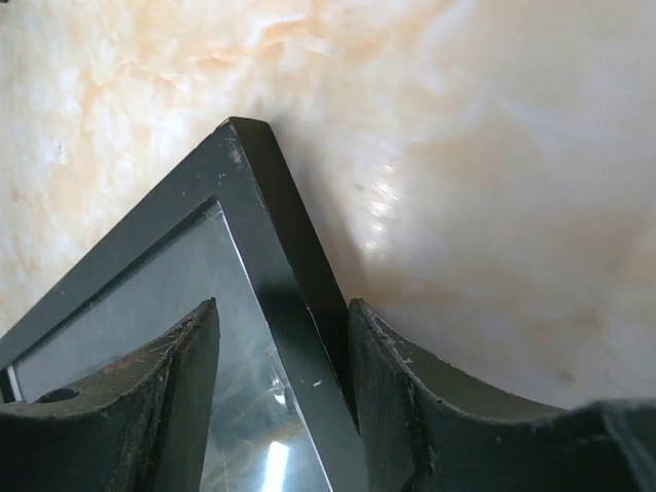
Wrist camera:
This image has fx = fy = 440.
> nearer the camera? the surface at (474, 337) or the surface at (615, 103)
surface at (615, 103)
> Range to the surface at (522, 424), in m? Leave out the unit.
0.042
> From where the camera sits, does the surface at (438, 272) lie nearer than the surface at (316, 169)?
yes
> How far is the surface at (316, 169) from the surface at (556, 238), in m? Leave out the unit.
0.076
